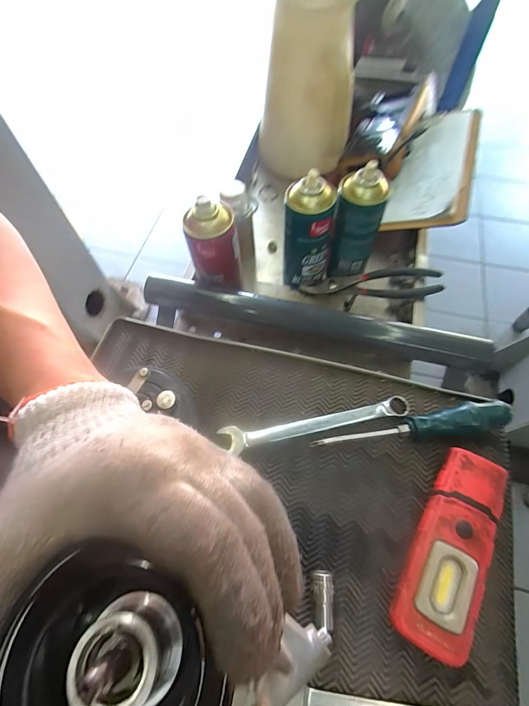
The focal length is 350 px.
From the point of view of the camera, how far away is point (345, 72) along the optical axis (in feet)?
1.64

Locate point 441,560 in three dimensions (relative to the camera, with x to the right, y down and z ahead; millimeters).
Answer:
(142, 167, 283)

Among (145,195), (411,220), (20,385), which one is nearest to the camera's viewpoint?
(20,385)

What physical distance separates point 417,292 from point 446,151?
0.28 m

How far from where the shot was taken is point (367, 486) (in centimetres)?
34.0

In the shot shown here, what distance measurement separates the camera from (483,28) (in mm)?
1101

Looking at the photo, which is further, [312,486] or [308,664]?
[312,486]

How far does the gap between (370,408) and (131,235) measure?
1.48 m

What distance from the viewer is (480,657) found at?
28.0cm

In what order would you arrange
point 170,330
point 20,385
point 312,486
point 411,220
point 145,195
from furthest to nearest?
1. point 145,195
2. point 411,220
3. point 170,330
4. point 312,486
5. point 20,385

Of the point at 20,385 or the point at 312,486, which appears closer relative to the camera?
the point at 20,385

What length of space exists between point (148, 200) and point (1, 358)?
134.4 centimetres

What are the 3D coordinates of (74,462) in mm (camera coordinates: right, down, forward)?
(-88, 51, 164)

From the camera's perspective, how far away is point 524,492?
42.26 inches

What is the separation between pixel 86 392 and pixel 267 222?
52.3cm

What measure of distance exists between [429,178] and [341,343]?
1.113 feet

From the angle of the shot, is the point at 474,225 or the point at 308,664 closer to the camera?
the point at 308,664

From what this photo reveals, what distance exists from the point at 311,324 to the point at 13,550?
0.36 metres

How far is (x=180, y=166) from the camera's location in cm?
117.0

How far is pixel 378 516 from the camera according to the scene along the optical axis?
32.8 cm

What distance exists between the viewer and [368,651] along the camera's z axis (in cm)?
28.6

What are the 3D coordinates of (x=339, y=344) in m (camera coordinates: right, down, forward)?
(0.101, -0.011, 0.471)

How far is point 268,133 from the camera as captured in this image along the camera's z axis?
0.65 m
